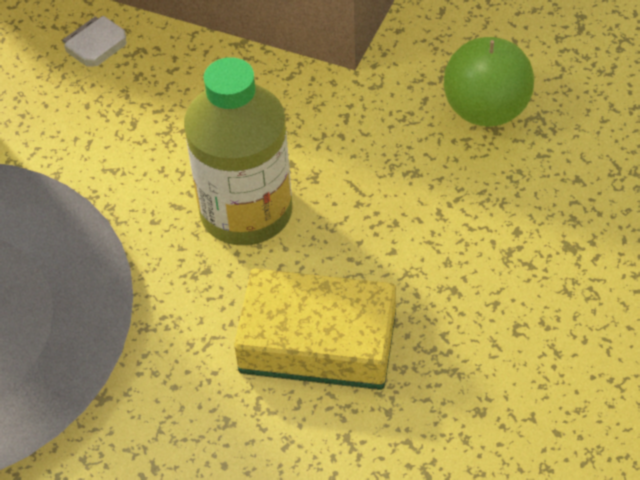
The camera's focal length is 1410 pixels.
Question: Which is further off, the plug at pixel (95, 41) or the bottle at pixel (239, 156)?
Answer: the plug

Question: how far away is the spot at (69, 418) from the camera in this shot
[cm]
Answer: ~83.1 centimeters

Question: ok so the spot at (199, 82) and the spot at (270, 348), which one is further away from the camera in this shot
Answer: the spot at (199, 82)

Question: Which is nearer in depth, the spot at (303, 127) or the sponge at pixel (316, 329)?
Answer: the sponge at pixel (316, 329)

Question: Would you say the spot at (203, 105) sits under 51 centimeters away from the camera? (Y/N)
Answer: N

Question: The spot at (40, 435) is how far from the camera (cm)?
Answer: ~82.6 centimeters

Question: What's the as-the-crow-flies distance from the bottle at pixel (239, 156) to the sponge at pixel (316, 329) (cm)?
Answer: ~11.4 centimeters

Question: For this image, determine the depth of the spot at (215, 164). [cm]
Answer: ~85.7 centimeters

